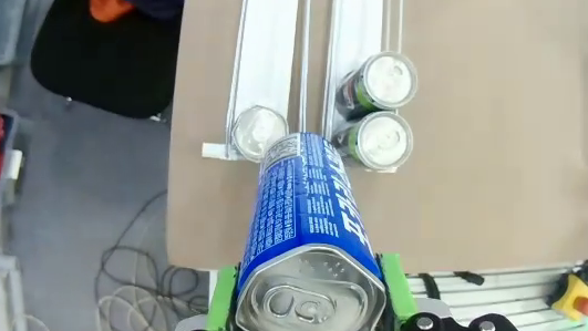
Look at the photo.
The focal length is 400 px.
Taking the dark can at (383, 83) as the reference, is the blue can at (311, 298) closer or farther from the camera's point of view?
closer

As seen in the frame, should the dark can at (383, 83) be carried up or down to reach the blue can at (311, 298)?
down

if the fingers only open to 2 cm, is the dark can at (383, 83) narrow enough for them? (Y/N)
N

